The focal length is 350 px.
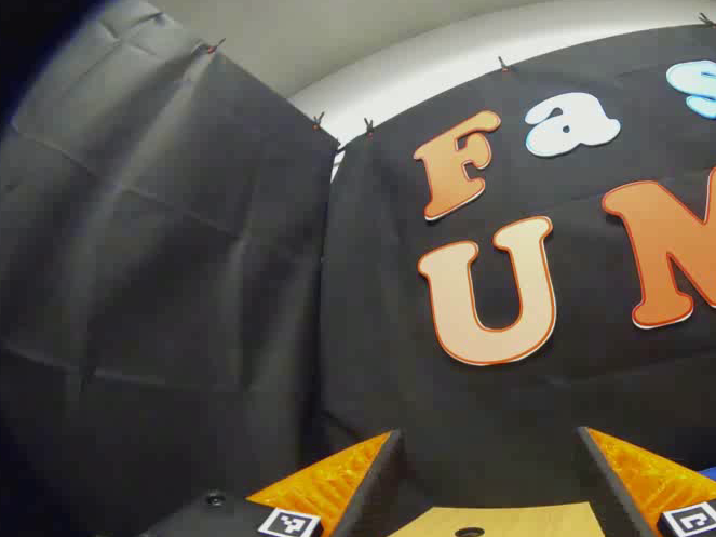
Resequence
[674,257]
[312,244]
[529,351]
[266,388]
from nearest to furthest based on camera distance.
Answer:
[674,257] < [529,351] < [266,388] < [312,244]

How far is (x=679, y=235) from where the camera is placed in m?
0.402

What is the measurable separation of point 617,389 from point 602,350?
89 mm

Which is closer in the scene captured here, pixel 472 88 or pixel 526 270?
pixel 526 270

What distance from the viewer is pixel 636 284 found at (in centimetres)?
45.9

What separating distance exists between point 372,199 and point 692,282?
873 mm

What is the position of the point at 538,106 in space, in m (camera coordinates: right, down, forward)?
(0.420, -0.492, 0.713)

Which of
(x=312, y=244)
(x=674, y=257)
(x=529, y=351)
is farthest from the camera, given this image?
(x=312, y=244)

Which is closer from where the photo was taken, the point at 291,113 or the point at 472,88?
the point at 472,88

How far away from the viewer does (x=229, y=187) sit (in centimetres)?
90.4

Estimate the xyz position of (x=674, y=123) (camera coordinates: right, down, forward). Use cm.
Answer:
(62.9, -38.7, 44.3)

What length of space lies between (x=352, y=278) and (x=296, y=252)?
19.4 cm

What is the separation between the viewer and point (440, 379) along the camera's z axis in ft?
2.264

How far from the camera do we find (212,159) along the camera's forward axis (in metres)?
0.873

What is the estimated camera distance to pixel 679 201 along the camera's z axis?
415mm

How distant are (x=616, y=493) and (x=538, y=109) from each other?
3.024ft

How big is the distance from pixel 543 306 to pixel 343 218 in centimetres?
69.9

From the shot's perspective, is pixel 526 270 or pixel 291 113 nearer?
pixel 526 270

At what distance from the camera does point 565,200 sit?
1.968ft

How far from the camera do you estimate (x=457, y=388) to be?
65.1 cm

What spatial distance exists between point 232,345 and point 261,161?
61.9 cm

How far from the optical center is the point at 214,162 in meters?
0.878

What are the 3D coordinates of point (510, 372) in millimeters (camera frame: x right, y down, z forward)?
(281, 229, 583)
